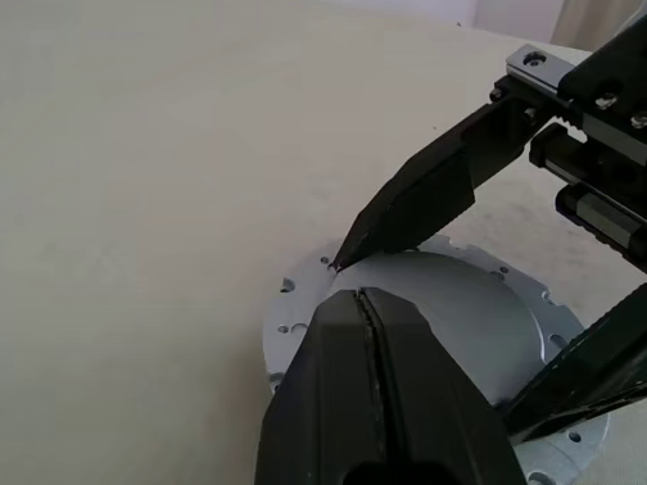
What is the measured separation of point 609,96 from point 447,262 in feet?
0.208

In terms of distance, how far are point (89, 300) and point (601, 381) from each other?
0.547ft

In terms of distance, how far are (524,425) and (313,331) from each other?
0.207 feet

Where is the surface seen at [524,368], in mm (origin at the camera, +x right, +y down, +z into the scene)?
(52, 33, 131)

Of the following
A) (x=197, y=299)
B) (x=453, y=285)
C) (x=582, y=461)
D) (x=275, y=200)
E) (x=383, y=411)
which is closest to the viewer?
(x=383, y=411)

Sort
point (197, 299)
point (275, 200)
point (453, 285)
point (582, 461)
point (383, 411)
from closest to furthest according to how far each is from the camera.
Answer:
point (383, 411)
point (582, 461)
point (453, 285)
point (197, 299)
point (275, 200)

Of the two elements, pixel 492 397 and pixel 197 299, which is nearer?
pixel 492 397

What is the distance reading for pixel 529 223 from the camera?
25.7cm

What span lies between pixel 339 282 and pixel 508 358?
0.168 ft

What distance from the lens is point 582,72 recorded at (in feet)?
0.426

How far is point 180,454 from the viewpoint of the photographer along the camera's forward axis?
0.144 m

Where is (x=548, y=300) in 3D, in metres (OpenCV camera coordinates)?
(0.070, 0.018, 0.160)

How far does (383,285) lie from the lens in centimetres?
15.1

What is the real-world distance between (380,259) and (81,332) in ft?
0.354

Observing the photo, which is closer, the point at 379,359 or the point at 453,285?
the point at 379,359

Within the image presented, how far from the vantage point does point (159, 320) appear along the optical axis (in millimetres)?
182

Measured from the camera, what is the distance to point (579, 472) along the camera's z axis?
116mm

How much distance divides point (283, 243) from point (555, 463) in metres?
0.138

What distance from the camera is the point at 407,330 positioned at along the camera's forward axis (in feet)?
0.241

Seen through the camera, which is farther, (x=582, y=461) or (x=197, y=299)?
(x=197, y=299)

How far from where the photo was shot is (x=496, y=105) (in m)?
0.152

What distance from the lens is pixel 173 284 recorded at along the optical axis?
198mm

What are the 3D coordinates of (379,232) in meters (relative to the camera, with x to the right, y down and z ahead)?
(0.017, -0.003, 0.158)
